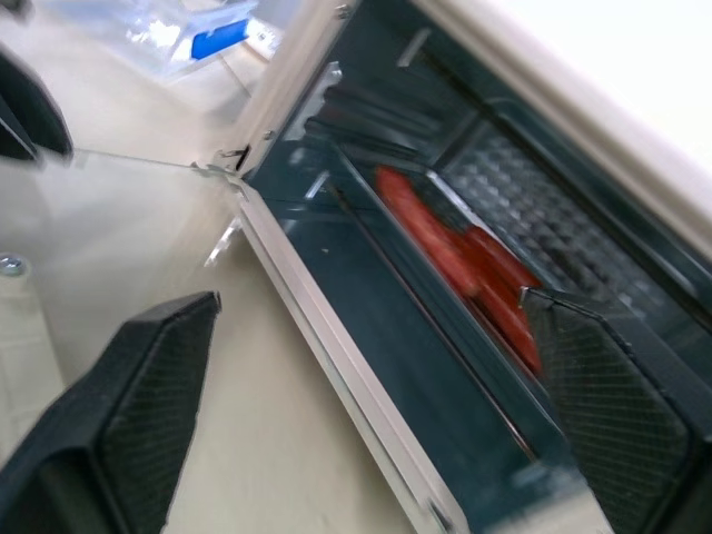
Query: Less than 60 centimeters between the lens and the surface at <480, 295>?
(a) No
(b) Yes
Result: (b) Yes
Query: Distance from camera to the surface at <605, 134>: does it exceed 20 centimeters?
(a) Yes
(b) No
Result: (b) No
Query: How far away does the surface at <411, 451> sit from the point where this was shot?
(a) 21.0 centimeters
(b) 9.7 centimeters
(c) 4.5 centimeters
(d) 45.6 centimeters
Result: (a) 21.0 centimeters
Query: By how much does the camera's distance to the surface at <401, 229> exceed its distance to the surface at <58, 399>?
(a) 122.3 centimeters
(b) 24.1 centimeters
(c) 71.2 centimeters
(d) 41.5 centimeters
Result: (b) 24.1 centimeters
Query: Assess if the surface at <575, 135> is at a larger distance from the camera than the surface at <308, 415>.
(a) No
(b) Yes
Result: (a) No
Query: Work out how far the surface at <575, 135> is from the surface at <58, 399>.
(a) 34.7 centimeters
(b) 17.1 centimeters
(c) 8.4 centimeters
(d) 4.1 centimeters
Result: (b) 17.1 centimeters
